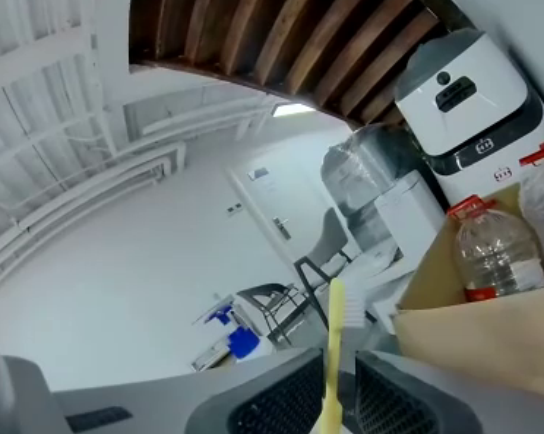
What's the straight distance from the spot at pixel (376, 290) over to the spot at pixel (318, 95), in m? Roughly is fine. Digits only. -> 1.8
How do the spot at pixel (445, 171) and the spot at pixel (190, 347) compare, which is closer to the camera? -> spot at pixel (445, 171)
Depth of the spot at pixel (262, 268) from the viewer, in m? Roughly is fine. Digits only. -> 2.7
Looking at this photo, what's the depth of the spot at pixel (271, 101), in m? Roughly is fine. Digits only. -> 2.8
What's the z-distance of the spot at pixel (306, 303) from the camera, in m? Roughly is fine. Digits only. -> 2.3
Checking: how far is the spot at pixel (376, 290) from my camera right now, in m? Roughly is fine. Digits only. -> 0.9
Is distance camera to the spot at pixel (318, 95) smaller than 3.2 metres? -> Yes.
